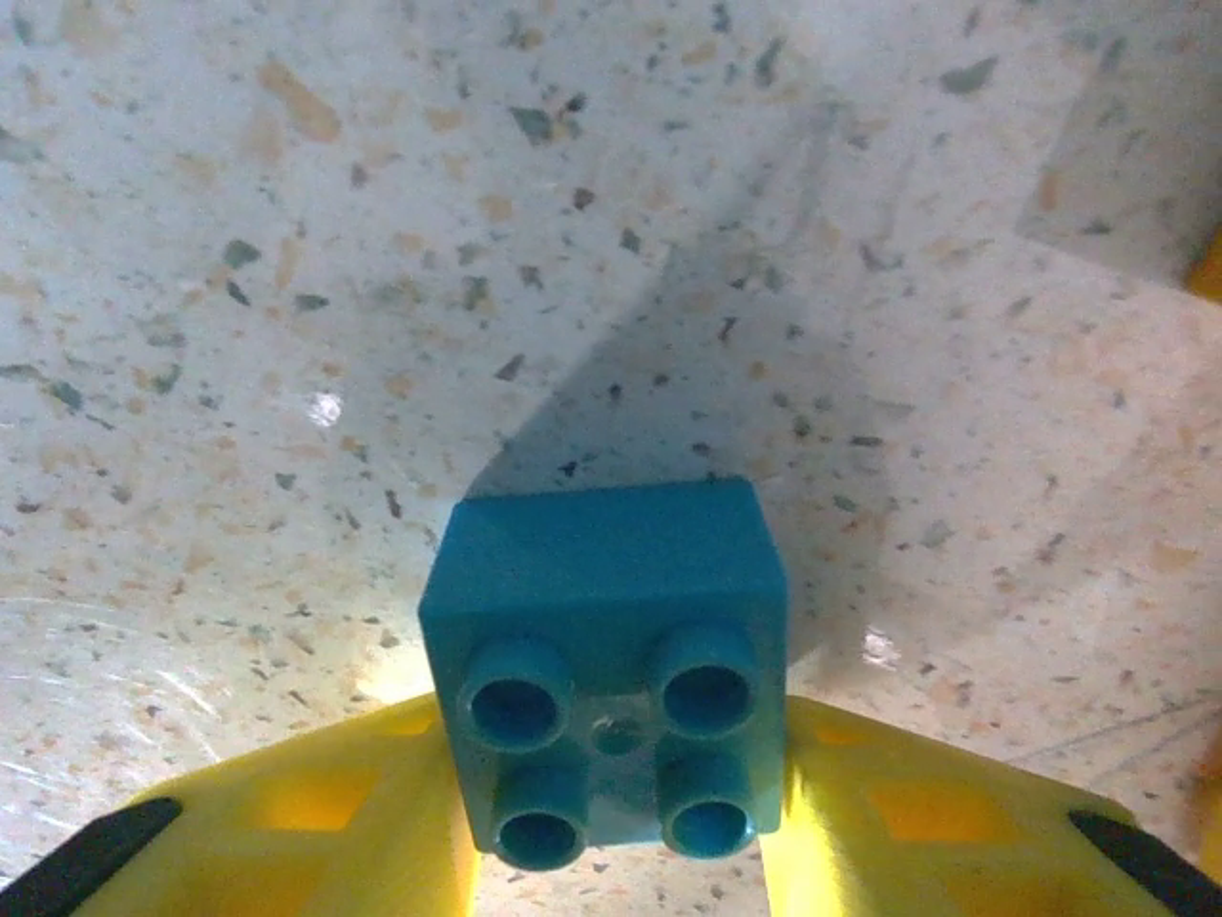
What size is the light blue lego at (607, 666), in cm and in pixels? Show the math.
True size ≈ 3.9 cm
Endpoints: (595, 491), (620, 842)
Size in pixels = √((620 − 595)² + (842 − 491)²) = 352 px
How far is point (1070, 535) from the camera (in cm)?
8.2
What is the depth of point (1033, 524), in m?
0.082
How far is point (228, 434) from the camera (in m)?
0.076
